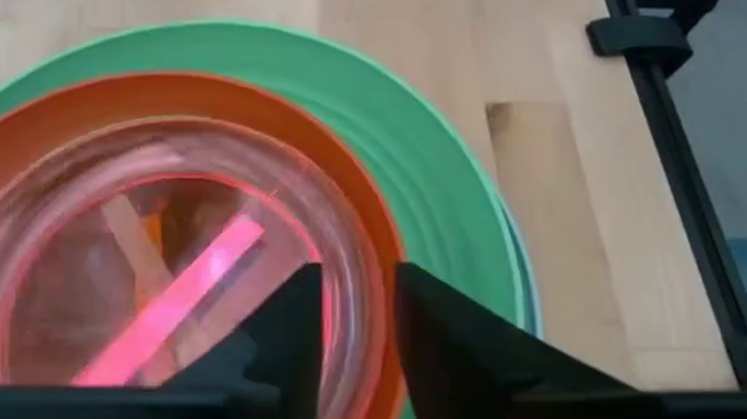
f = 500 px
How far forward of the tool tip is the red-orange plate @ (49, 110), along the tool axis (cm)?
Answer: Roughly 10.5 cm.
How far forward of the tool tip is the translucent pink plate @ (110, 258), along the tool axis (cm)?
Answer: Roughly 7.7 cm.
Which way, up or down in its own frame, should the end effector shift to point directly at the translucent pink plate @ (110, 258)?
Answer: Move the gripper down.
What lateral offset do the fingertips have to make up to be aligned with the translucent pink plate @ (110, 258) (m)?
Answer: Maybe 0.089 m left.
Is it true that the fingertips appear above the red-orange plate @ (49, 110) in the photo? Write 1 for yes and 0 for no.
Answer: 0.
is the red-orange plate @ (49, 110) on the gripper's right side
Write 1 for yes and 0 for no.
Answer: 0
